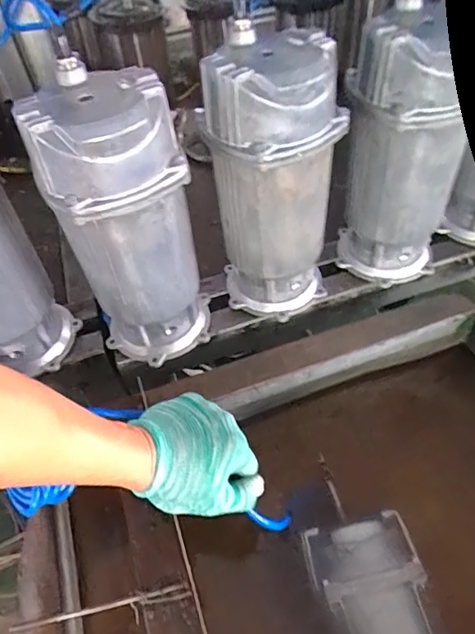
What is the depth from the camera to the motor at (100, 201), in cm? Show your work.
Edges: (58, 37), (164, 361)
Real size across the view ≈ 36.0 cm
Size in pixels = √((164 - 58)² + (361 - 37)²) = 341 px
Focal length ≈ 460 px
Distance = focal length × real size / size in pixels = 460 × 36.0 / 341 = 48.6 cm
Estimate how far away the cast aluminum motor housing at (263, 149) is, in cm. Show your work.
Edges: (250, 20), (250, 312)
Real size across the view ≈ 32.7 cm
Size in pixels = 312 - 20 = 292 px
Distance = focal length × real size / size in pixels = 460 × 32.7 / 292 = 51.5 cm
